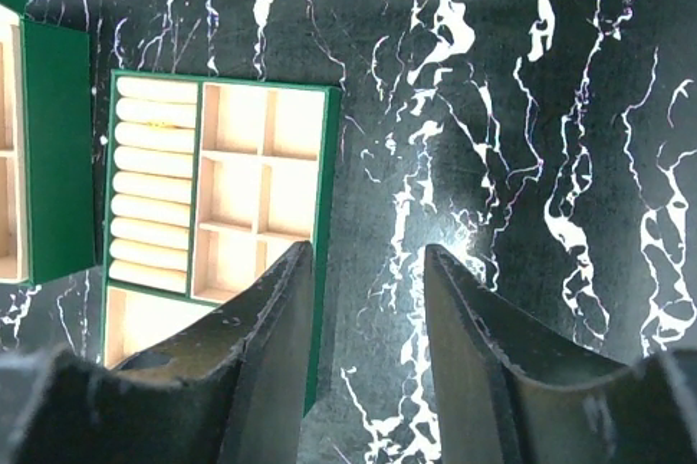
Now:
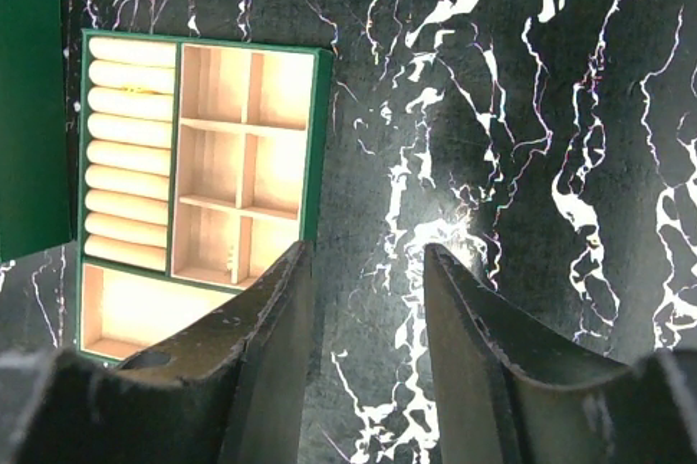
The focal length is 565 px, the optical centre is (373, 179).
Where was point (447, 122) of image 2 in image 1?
[447, 152]
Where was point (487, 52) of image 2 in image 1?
[483, 88]
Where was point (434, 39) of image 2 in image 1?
[434, 77]
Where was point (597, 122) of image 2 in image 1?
[583, 151]
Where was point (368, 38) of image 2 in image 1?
[373, 76]
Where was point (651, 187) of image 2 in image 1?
[635, 210]
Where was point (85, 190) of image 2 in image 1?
[111, 217]
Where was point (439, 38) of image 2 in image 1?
[438, 75]
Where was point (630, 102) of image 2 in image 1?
[613, 133]
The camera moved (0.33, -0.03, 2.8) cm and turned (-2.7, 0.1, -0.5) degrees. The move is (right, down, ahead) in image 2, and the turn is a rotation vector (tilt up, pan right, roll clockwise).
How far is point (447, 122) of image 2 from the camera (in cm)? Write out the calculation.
In image 1: (447, 152)
Lens distortion: small
Without the rotation = (447, 152) rotated by (2.7, -0.1, 0.5) degrees = (447, 126)
Disparity in y = 126 − 122 = 4 px, too small to triangulate
Estimated depth ≈ 32.2 cm
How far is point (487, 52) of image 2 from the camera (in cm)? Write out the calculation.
In image 1: (483, 88)
Lens distortion: small
Without the rotation = (483, 88) rotated by (2.7, -0.1, 0.5) degrees = (484, 61)
Disparity in y = 61 − 52 = 9 px, too small to triangulate
Estimated depth ≈ 31.2 cm
